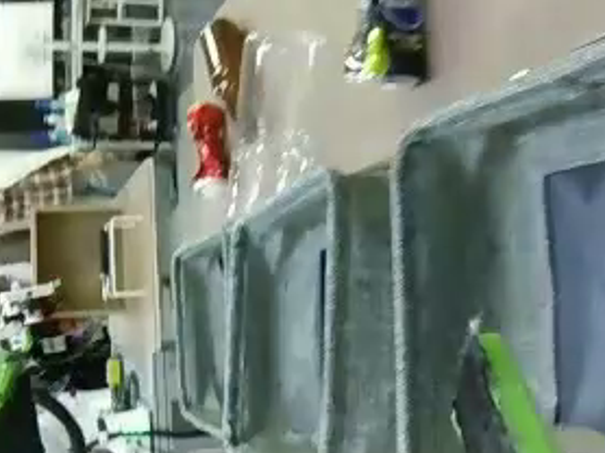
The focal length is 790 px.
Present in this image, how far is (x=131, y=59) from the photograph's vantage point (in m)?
4.935

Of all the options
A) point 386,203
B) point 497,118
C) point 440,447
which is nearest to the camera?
point 497,118

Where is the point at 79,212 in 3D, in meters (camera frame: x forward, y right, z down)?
(2.779, -0.807, -0.045)

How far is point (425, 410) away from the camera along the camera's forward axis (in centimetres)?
43.7

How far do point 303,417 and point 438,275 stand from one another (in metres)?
0.349

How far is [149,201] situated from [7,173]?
300.0cm

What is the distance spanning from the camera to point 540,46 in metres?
0.445

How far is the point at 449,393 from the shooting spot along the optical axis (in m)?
0.444

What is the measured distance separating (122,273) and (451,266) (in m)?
2.178

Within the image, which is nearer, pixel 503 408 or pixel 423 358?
pixel 503 408

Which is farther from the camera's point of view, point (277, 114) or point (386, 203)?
point (277, 114)

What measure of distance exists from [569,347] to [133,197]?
2.202 meters

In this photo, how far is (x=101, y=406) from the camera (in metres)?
2.691

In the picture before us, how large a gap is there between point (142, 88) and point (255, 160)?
13.776 feet

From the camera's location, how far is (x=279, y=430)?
745mm

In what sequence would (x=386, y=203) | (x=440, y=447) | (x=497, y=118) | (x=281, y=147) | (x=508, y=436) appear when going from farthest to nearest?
(x=281, y=147), (x=386, y=203), (x=440, y=447), (x=497, y=118), (x=508, y=436)

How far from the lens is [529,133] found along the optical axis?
1.391ft

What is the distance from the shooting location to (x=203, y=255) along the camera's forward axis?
105.3 cm

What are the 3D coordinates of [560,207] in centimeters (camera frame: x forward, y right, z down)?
(42.3, 14.4, -0.8)

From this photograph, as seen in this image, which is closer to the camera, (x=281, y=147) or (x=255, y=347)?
(x=255, y=347)

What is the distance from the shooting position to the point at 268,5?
90.1 cm

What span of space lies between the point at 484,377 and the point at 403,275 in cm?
29.8

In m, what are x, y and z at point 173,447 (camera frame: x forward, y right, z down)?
(2.380, -0.392, 0.697)
